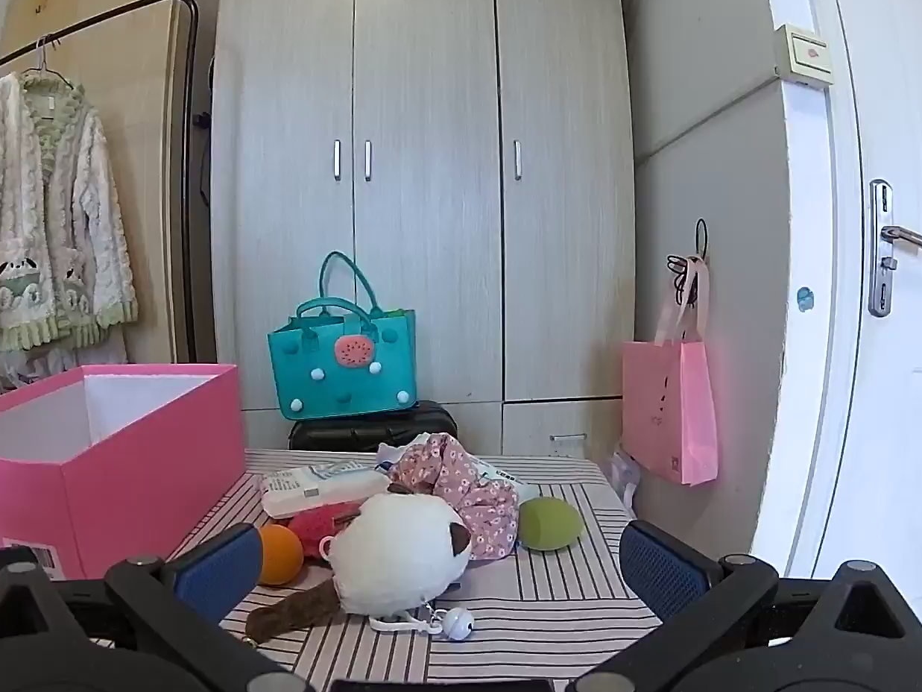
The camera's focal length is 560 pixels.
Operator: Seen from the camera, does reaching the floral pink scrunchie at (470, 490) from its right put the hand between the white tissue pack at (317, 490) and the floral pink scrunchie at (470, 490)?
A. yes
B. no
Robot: B
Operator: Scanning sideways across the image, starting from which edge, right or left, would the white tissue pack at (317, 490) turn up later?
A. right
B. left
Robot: A
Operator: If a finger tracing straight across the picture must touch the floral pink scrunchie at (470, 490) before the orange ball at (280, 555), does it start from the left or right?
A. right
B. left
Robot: A
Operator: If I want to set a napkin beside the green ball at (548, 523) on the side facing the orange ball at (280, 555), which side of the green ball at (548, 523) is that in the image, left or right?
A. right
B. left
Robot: B
